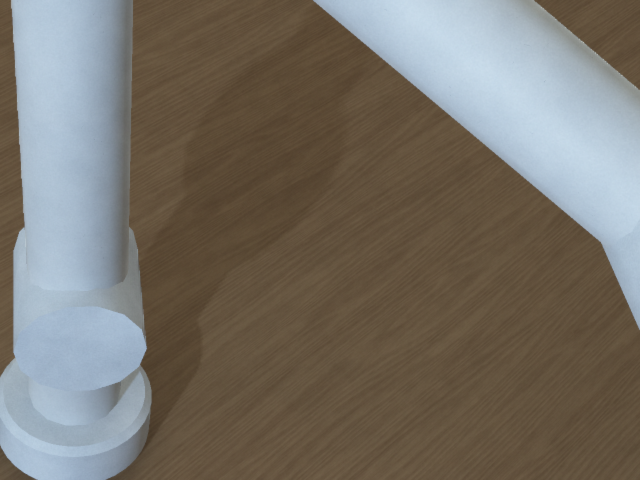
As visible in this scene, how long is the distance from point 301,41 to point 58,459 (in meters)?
0.477

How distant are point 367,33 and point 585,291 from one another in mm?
489

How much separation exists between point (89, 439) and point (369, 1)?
13.92 inches

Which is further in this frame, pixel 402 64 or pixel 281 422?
pixel 281 422

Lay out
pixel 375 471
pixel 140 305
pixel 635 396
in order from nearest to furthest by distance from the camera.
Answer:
pixel 140 305
pixel 375 471
pixel 635 396

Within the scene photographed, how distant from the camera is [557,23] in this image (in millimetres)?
466

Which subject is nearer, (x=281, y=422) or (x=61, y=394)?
(x=61, y=394)

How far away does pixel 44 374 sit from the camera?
2.196 ft

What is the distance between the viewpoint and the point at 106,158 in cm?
59.3

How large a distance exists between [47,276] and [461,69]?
0.895ft

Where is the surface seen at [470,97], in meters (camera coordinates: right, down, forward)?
(0.053, -0.050, 0.460)

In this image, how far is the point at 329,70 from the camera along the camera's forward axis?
41.38 inches

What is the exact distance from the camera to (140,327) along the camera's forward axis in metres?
0.657

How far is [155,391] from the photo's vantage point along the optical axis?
79.0 cm

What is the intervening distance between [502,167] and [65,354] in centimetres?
44.4

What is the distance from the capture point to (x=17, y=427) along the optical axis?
0.714 m

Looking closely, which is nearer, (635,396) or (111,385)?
(111,385)

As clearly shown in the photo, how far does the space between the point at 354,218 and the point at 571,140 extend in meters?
0.479

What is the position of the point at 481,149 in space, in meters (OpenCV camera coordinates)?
(0.125, -0.070, 1.008)

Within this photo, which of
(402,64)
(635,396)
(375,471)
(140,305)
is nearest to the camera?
(402,64)

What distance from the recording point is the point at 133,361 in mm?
674

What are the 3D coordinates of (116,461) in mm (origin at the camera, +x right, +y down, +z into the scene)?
(-114, 124, 729)

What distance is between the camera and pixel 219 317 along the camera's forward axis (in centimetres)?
84.1
